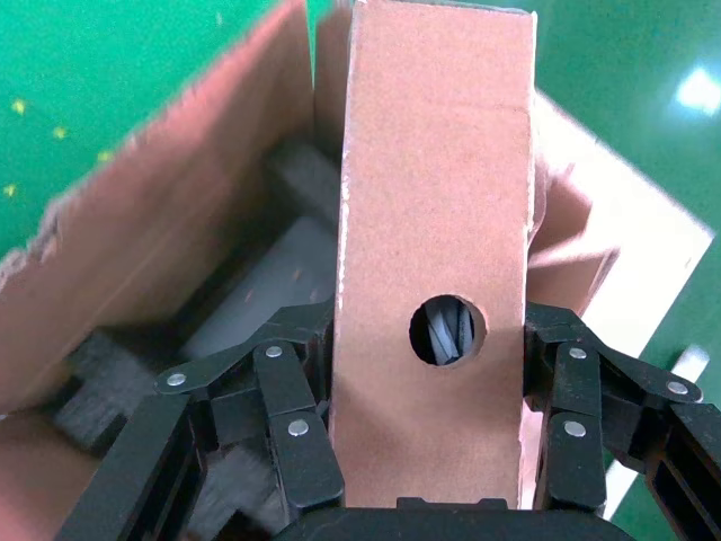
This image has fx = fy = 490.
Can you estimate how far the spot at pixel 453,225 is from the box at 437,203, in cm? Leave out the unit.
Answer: 0.7
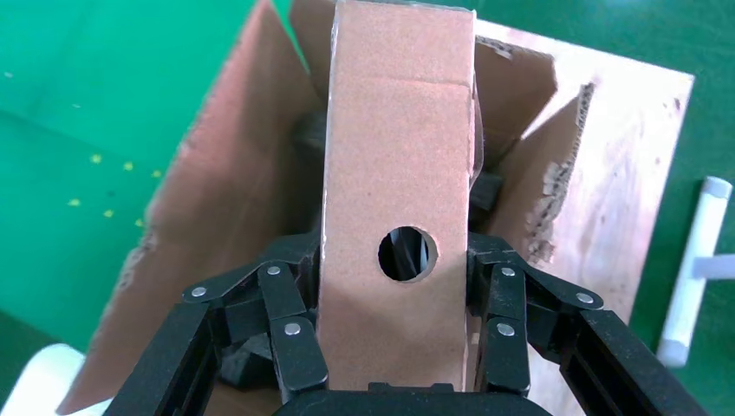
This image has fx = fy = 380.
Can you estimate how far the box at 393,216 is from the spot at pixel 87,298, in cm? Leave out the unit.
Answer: 60.0
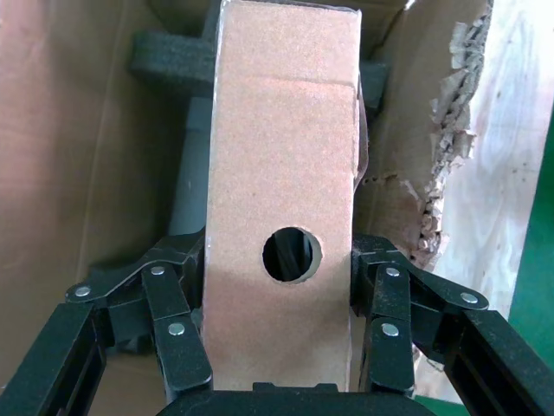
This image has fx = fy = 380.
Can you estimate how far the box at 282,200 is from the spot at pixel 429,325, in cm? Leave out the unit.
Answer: 5.9
